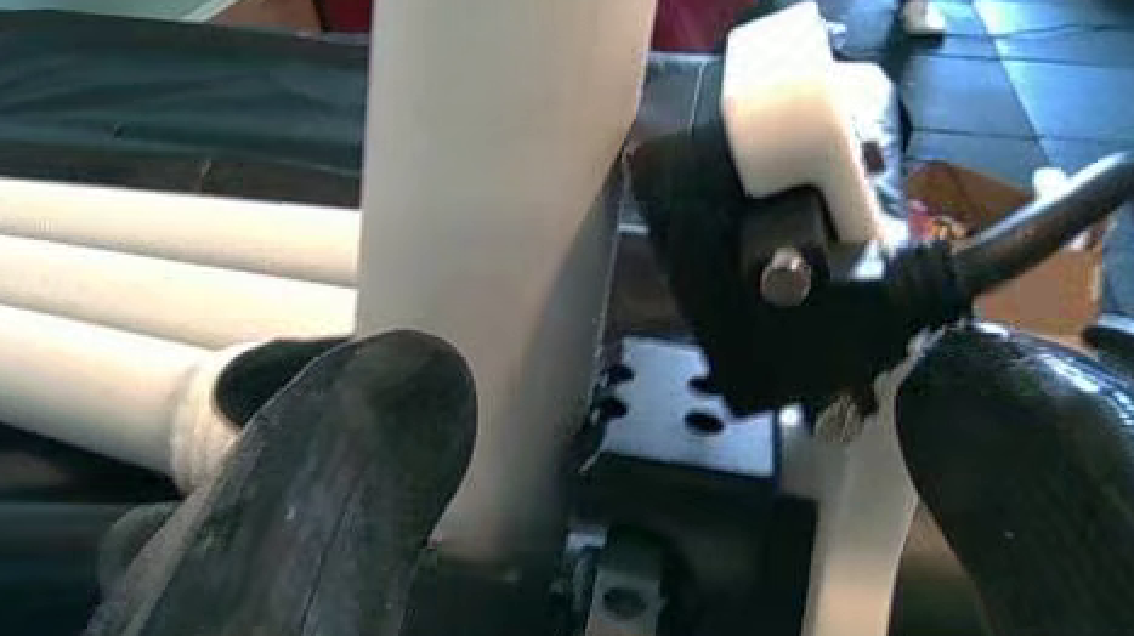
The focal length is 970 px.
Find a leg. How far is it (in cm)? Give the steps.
Position in the image: (520, 64)
Edge pixels: (369, 111), (625, 128)
Apparent span = √((625 - 369)² + (128 - 111)²) = 257 px
Real span ≈ 3.4 cm
Distance from the camera = focal length · real span / apparent span = 970 · 3.4 / 257 = 12.8 cm
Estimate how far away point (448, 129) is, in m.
0.124
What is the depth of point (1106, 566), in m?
0.066
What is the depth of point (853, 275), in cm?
10.6
